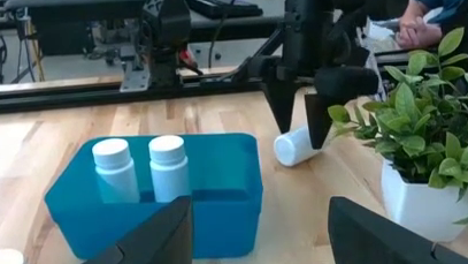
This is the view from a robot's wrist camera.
1. Pick the bottle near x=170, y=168 as your reference: is the teal basket near x=93, y=220 to the left or to the right in the frame?
left
2. For moving the teal basket near x=93, y=220 to the bottle, state the direction in the image: up or down.
up
3. Would moving the white cap near x=112, y=153 left or right bring it to the horizontal centre of the image?
right
4. in the photo, does the white cap near x=112, y=153 have to go down or up to get to the teal basket near x=93, y=220?
down
5. Is the gripper opening of 3 inches wide enough to fit around the white cap near x=112, y=153? Yes or no?
yes
